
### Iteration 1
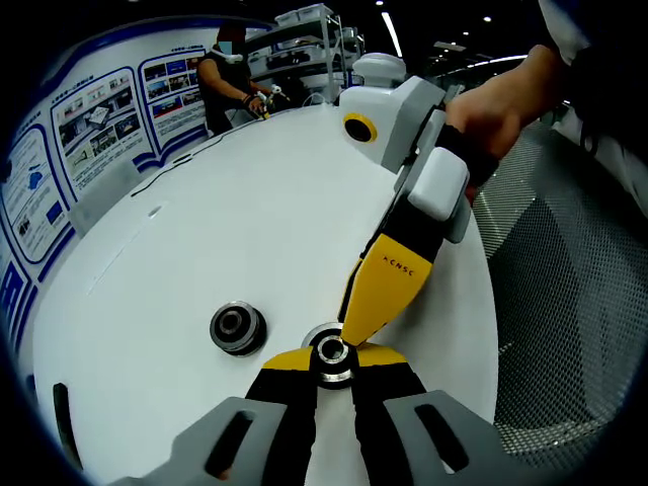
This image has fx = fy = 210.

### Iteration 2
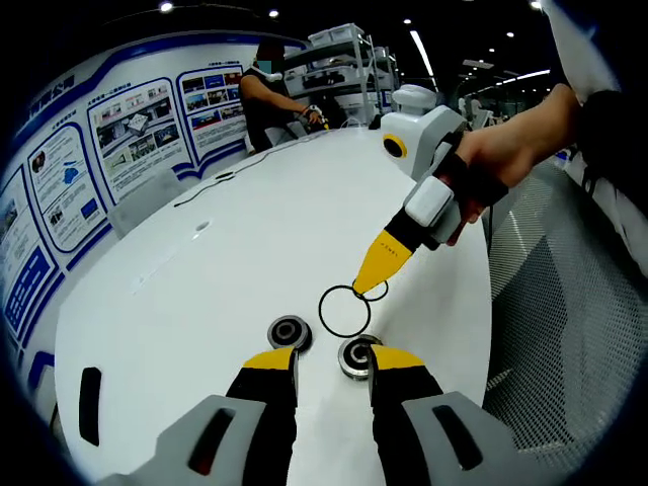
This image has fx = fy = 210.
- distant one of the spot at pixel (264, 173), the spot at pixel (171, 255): the spot at pixel (264, 173)
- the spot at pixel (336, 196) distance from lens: 18.3 in
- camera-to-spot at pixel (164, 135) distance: 54.9 in
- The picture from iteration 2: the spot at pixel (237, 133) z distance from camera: 84.5 in
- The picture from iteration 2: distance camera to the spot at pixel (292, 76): 80.8 in
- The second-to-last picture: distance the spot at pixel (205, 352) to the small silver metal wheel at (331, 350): 4.3 in
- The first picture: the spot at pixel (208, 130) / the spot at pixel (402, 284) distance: 108.8 in
